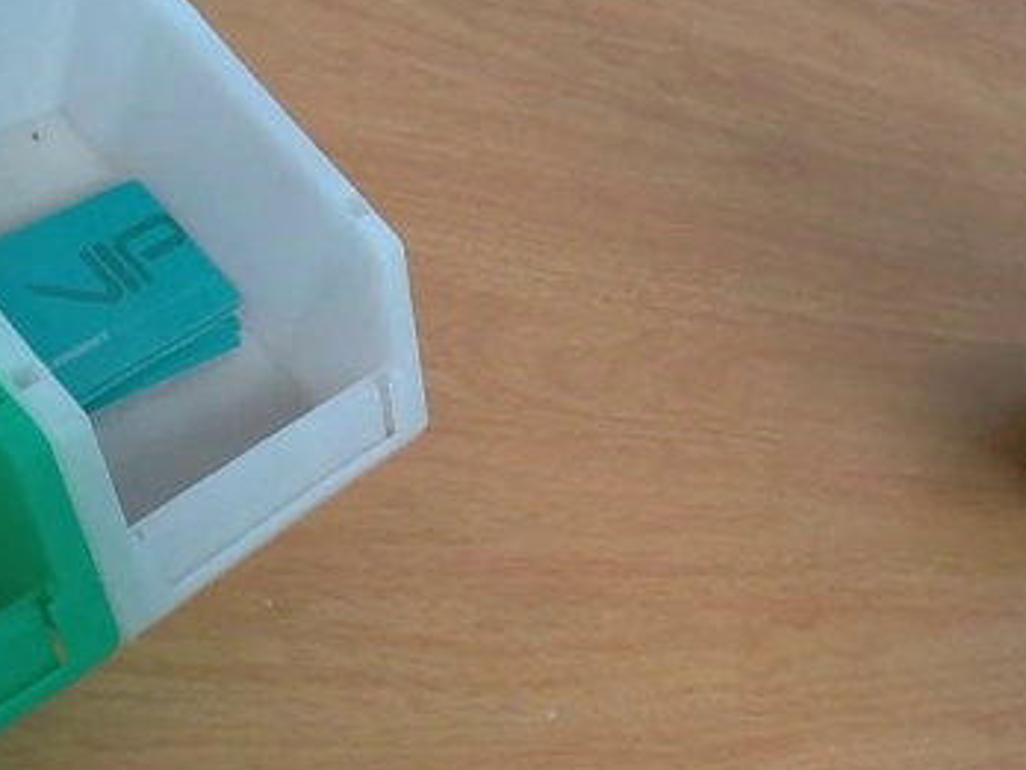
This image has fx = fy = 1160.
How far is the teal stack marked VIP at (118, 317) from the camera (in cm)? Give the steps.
Real size ~ 6.3 cm
Endpoints: (68, 208), (150, 385)
Size in pixels = sqrt((150 - 68)**2 + (385 - 208)**2) = 195 px
Distance from the camera = focal length * real size / size in pixels = 1160 * 6.3 / 195 = 37.5 cm
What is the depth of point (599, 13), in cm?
55.7
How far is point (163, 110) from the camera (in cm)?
35.9
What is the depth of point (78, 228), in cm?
36.1
